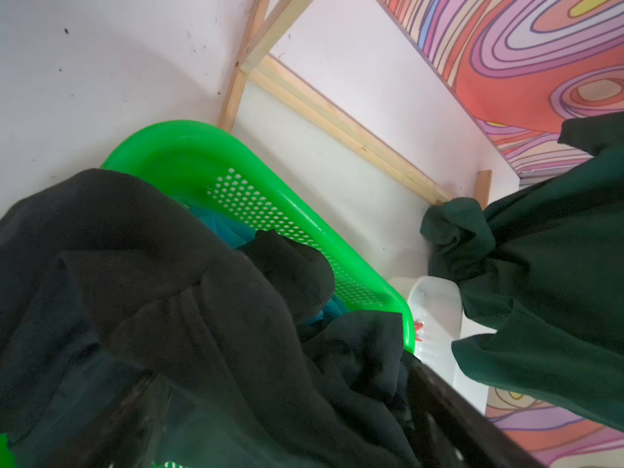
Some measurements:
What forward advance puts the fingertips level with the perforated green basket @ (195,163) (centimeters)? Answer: 15.6 cm
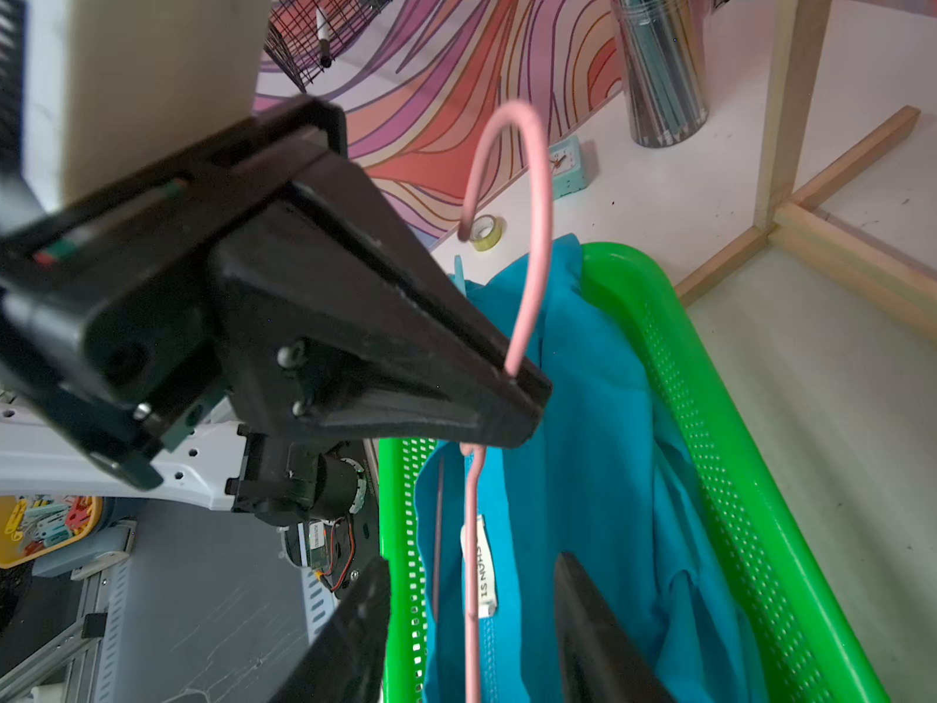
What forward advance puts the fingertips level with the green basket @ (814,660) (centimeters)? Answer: 4.9 cm
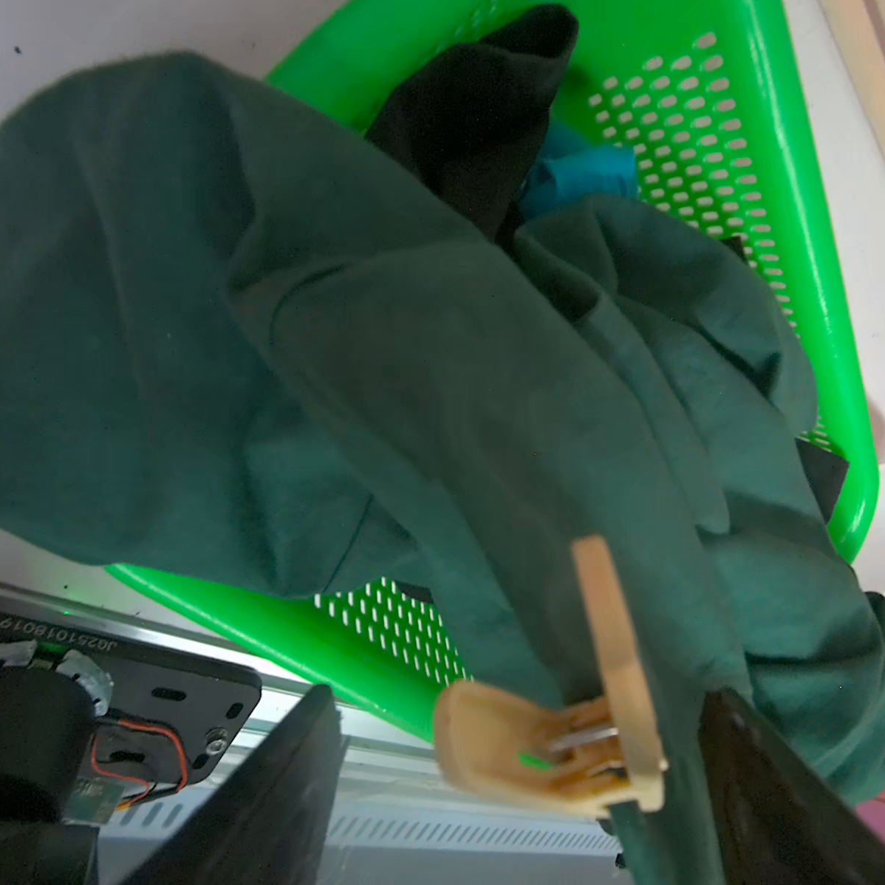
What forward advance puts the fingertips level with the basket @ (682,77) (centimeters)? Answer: 16.3 cm
